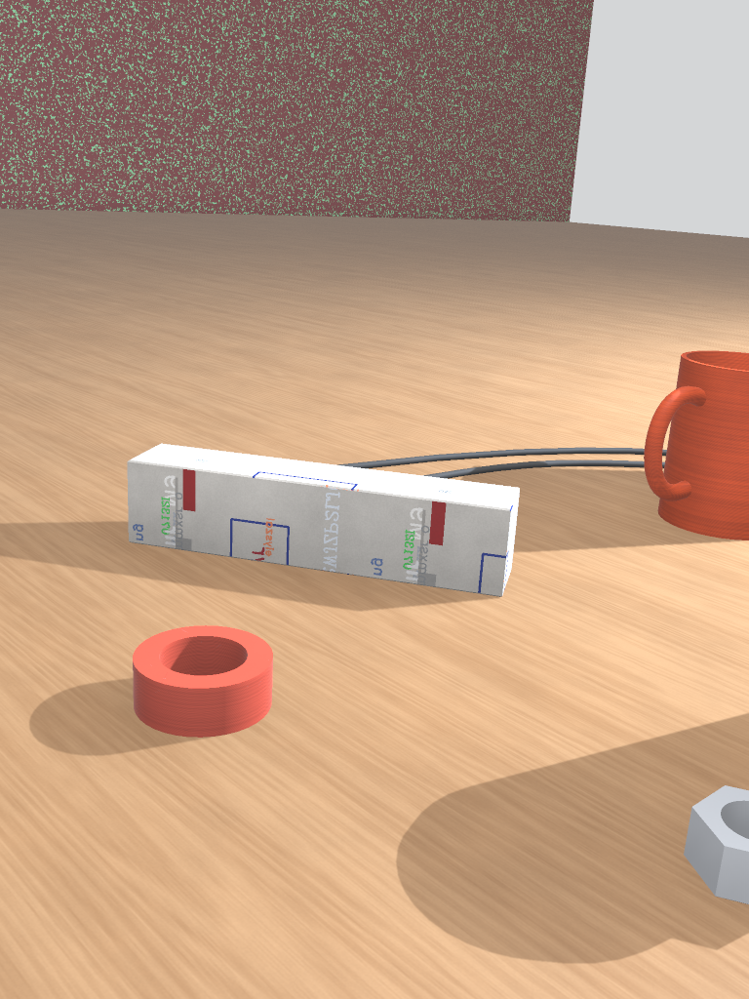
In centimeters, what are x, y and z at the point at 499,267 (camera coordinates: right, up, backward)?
(29.5, 54.6, -239.5)

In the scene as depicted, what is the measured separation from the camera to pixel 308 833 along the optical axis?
30.5 centimetres

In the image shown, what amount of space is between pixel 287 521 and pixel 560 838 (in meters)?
0.24

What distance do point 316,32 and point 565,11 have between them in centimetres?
171.0

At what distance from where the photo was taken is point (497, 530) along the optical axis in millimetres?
478

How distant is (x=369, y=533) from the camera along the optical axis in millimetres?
495

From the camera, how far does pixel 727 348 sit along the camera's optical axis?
4.361 feet

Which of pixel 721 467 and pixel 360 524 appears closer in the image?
pixel 360 524

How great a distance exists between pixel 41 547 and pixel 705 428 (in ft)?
1.21

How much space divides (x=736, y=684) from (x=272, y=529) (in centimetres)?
22.7

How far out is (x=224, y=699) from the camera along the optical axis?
13.83 inches

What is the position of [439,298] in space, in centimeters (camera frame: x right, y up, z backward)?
(10.9, 33.9, -170.9)

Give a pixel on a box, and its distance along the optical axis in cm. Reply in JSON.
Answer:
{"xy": [325, 517], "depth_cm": 49.8}

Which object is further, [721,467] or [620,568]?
[721,467]

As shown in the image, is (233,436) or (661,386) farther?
(661,386)

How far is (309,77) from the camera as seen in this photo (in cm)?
443.4

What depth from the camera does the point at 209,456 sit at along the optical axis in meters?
0.53

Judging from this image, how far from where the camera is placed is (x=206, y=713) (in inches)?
13.81
